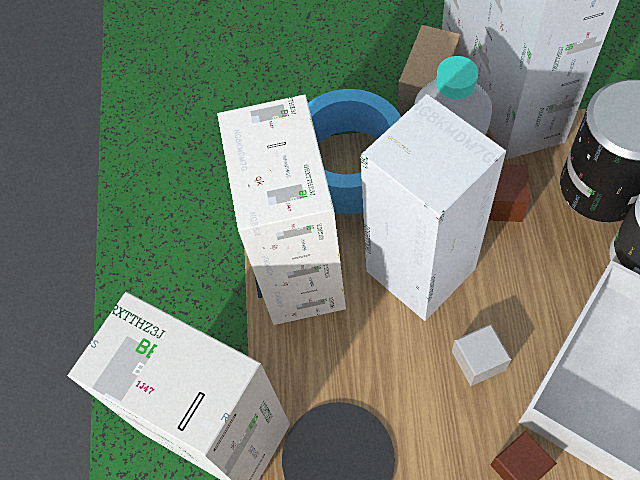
<question>Quick check: the block at (x=481, y=354) wider than 2 cm? (yes/no)</question>
<answer>yes</answer>
<question>Measure the straight-line distance from the box at (x=427, y=203) to the cube at (x=523, y=460). I need it in cm.</question>
<answer>21.5</answer>
<question>Can you tell me which is farther away, the cube at (x=523, y=460) or the box at (x=427, y=203)?</question>
<answer>cube</answer>
<question>Camera-to-block at (x=481, y=354) range in cm?</question>
<answer>60.0</answer>
